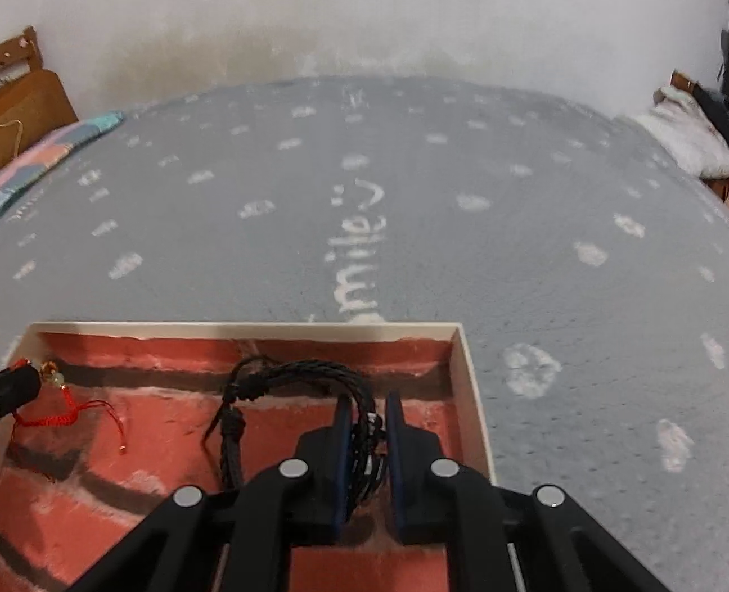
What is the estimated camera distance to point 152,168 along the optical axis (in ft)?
1.555

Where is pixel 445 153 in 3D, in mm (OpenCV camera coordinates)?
(113, -200, 446)

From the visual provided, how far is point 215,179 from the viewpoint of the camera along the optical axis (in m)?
0.410

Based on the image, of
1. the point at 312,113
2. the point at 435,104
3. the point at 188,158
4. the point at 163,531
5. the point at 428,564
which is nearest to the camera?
the point at 163,531

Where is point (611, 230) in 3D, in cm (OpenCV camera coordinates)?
(28.1, -7.9, 31.7)

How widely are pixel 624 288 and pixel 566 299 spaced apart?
0.078m

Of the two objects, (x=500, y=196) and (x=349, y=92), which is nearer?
(x=500, y=196)

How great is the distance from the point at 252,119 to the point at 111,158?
0.330 meters

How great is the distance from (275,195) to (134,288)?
0.181 m

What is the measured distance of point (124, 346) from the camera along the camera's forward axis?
0.639 ft

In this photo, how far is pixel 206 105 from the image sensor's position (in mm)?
796

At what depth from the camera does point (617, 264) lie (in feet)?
0.892

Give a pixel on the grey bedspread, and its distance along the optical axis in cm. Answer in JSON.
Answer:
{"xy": [591, 280], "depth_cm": 25.4}

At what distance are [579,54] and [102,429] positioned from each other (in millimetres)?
1530

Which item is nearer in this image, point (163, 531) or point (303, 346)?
point (163, 531)

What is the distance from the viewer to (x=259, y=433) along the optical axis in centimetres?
16.8

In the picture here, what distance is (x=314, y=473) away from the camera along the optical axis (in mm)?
72

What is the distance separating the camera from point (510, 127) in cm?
57.3

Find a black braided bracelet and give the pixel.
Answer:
[297,373]
